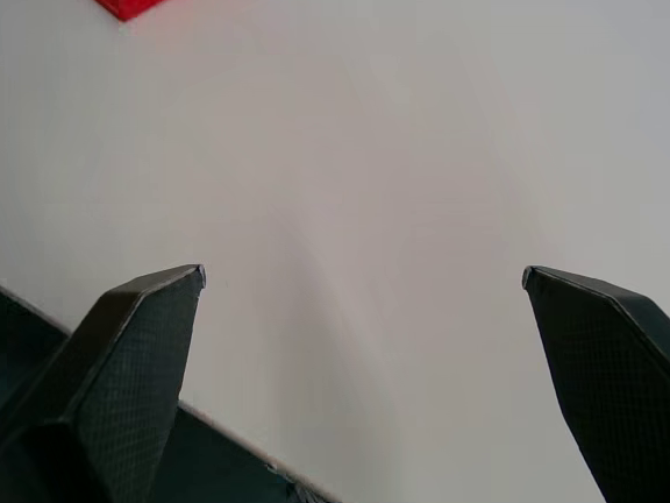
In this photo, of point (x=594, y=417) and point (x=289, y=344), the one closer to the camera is point (x=594, y=417).
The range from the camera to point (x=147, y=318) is 7 cm.
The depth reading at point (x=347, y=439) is 15 cm.
